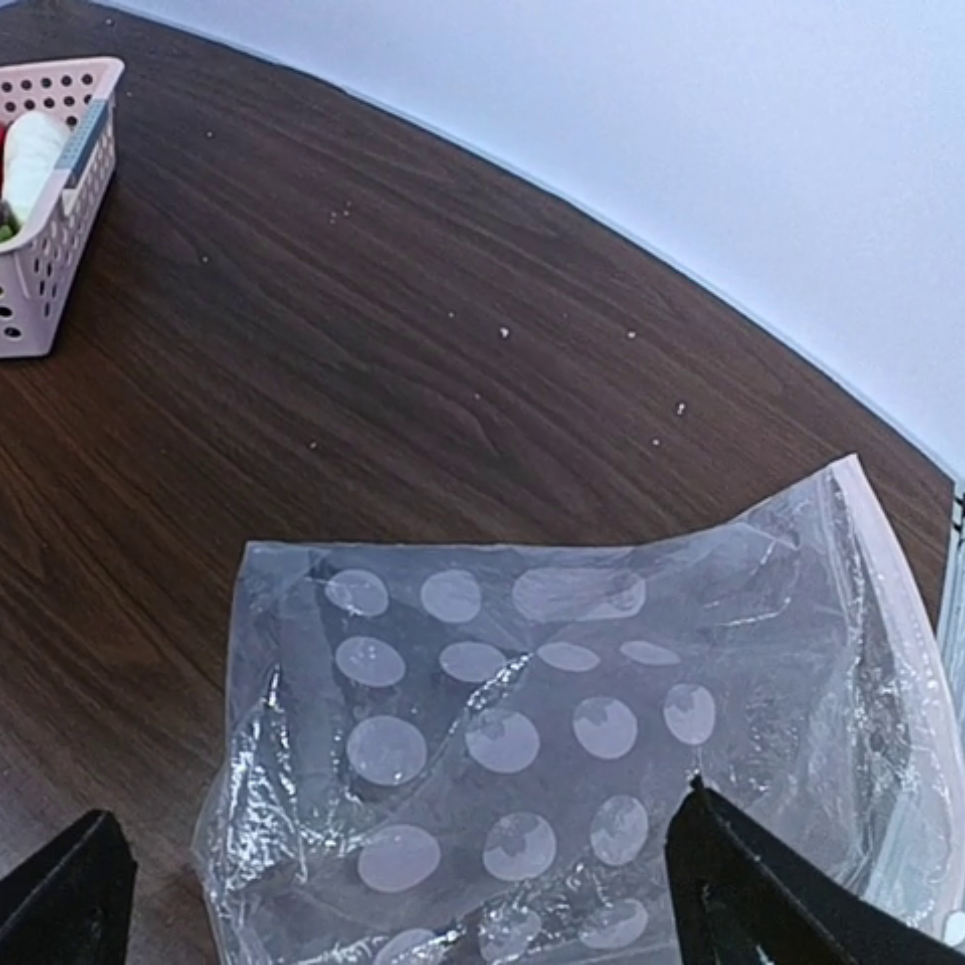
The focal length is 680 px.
what side of the bag at pixel (x=543, y=744) is the gripper on, horizontally speaking, in this image? Answer in JSON.
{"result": "left"}
For the zipper at pixel (x=925, y=684) to end up at the bag at pixel (x=543, y=744), does it shift right or left? Answer in JSON.
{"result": "left"}
Would the fingertips overshoot the zipper at pixel (x=925, y=684) if the gripper advanced 0.3 metres? Answer in JSON.
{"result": true}
